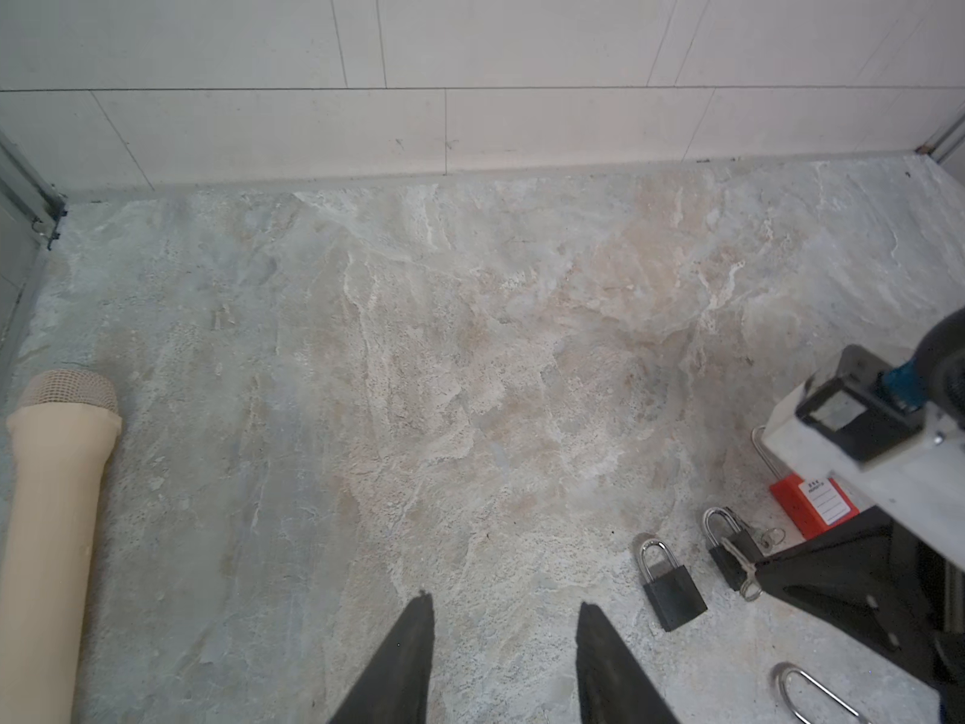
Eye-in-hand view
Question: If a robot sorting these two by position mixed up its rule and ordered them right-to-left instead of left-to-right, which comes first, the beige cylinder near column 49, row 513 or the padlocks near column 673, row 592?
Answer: the padlocks

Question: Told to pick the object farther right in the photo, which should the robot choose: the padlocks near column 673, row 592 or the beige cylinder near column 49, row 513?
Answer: the padlocks

